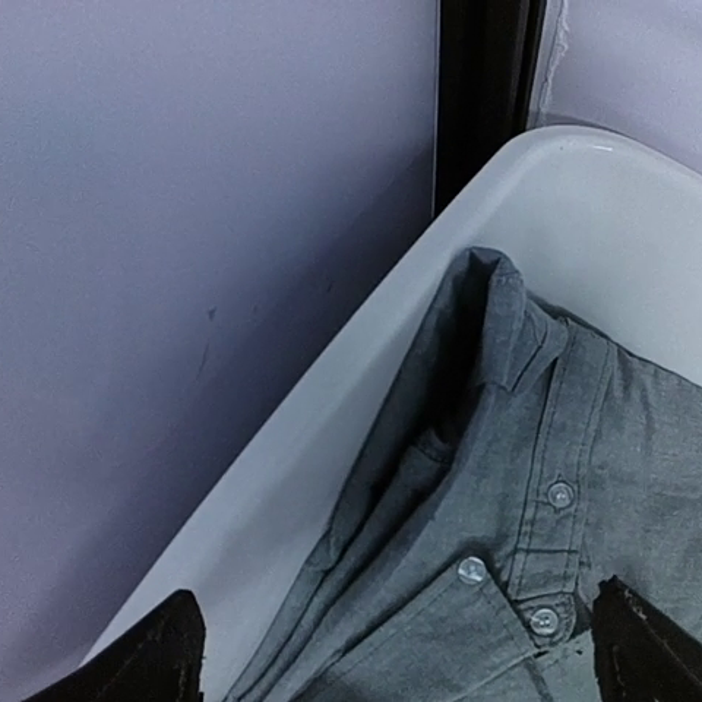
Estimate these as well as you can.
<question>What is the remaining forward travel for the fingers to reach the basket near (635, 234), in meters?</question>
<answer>0.11 meters.</answer>
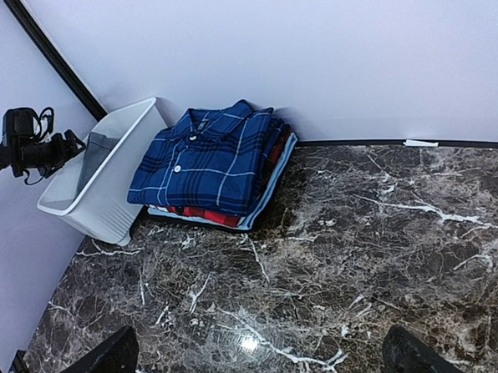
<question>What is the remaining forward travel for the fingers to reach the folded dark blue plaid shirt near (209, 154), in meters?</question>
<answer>0.40 meters.</answer>
